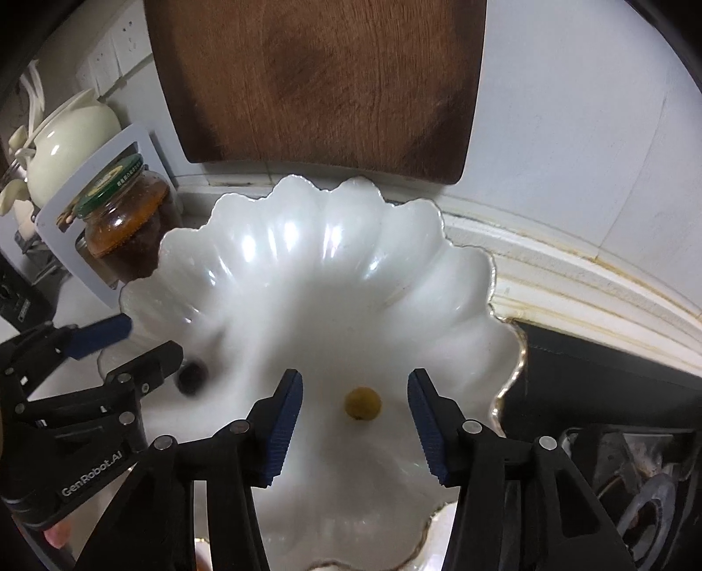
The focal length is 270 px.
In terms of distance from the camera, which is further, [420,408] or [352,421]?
[352,421]

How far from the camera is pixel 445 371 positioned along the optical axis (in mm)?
168

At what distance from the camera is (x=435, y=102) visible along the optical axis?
0.391ft

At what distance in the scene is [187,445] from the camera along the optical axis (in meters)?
0.07

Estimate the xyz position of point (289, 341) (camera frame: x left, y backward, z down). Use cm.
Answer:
(5.1, -20.6, 3.0)

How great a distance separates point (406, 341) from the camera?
7.74 inches

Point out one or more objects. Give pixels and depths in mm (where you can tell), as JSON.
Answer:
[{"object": "small tan round fruit", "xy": [362, 403], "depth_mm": 160}, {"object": "green lid", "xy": [109, 184]}, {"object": "dark stove", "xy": [614, 417]}, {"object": "dark round fruit", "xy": [192, 377], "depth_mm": 186}, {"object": "cream teapot", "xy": [66, 145]}, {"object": "white scalloped bowl", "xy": [334, 272], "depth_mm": 234}]

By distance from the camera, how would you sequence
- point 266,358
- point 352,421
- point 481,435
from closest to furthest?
point 481,435
point 352,421
point 266,358

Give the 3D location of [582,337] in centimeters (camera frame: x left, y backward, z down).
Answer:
(-21.3, -18.7, 3.4)

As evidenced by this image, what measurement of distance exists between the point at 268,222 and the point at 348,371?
146mm

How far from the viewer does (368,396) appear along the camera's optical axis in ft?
0.53

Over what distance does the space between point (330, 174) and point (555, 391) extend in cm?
27.0

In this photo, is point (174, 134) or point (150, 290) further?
point (174, 134)

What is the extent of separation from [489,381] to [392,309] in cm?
9.9

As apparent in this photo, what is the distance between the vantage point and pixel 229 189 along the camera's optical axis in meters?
0.28

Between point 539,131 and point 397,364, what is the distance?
0.20 metres

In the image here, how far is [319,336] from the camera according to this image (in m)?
0.21

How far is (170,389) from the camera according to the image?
17.0cm
